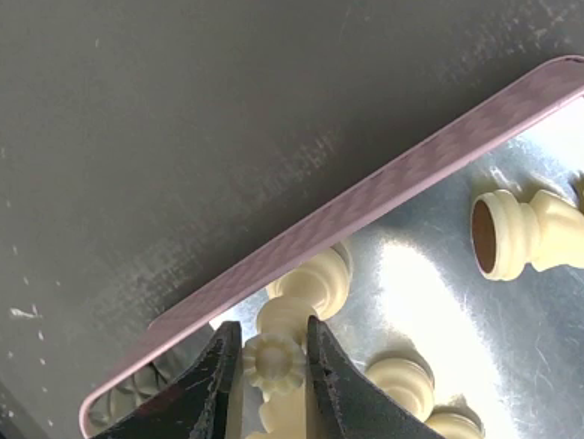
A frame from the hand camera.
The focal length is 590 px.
**Question:** Judge whether the cream knight at [554, 229] lies more than 100 mm away from the camera.
1. No
2. Yes
**Answer:** 2

**Question:** What depth would a depth sensor at the camera report for the surface at [205, 127]?
1. 349 mm
2. 184 mm
**Answer:** 2

**Question:** From the camera's viewpoint, is the surface at [517, 338] closer in than the surface at [580, 8]?
1. No
2. Yes
**Answer:** 1

**Question:** Of the surface at [53, 227] and the surface at [550, 50], which lies nearer to the camera?
1. the surface at [53, 227]
2. the surface at [550, 50]
**Answer:** 2

**Question:** Give me the range from the camera to the surface at [378, 72].
1. 61 mm
2. 169 mm
3. 120 mm
4. 85 mm
**Answer:** 2

